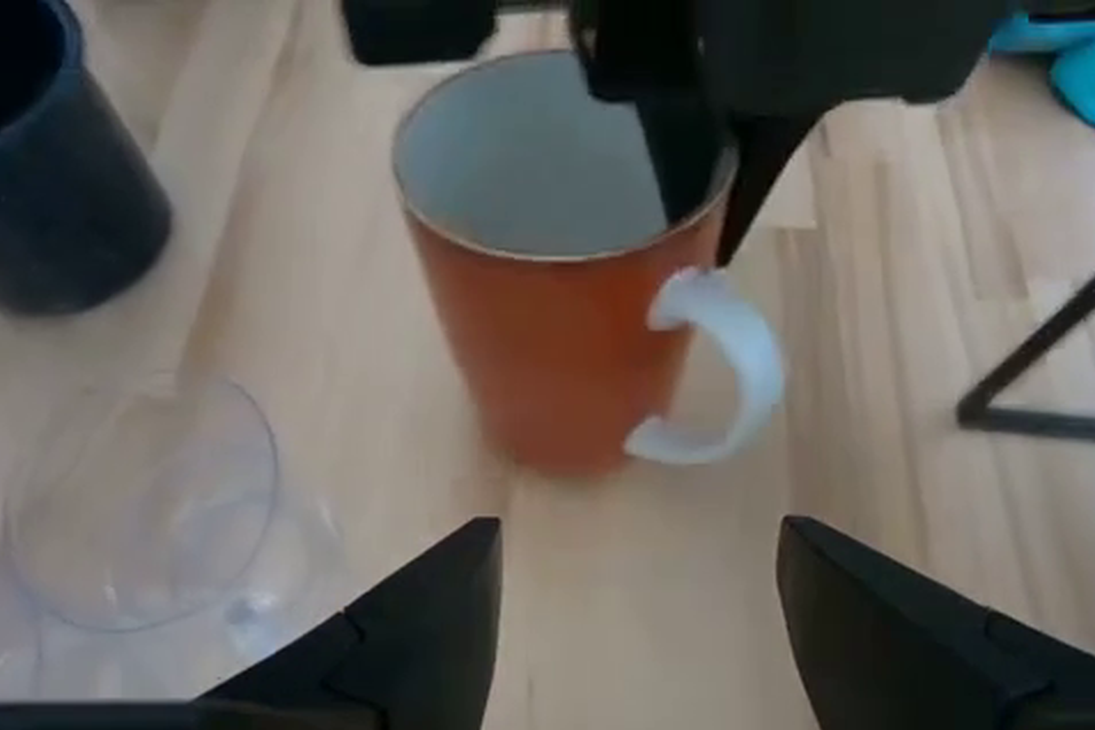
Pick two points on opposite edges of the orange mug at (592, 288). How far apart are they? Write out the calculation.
Actual size ≈ 13.2 cm
Edge pixels: (541, 54), (630, 455)
Size in pixels = sqrt((630 - 541)^2 + (455 - 54)^2) = 411 px
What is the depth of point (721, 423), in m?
0.306
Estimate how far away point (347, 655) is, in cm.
6.4
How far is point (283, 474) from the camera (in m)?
0.288
